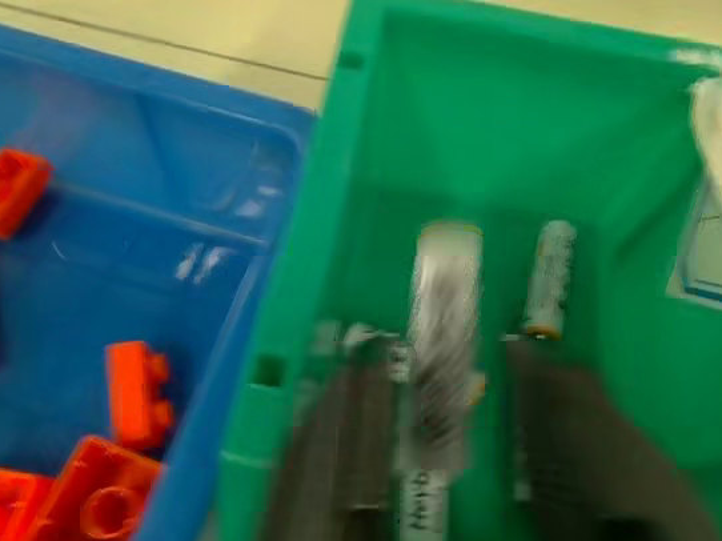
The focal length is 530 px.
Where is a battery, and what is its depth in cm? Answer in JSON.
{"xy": [554, 252], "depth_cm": 20.7}
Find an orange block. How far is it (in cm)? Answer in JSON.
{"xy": [143, 416], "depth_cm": 16.3}
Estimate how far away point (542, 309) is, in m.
0.197
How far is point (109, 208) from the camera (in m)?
0.211
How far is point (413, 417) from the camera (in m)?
0.100
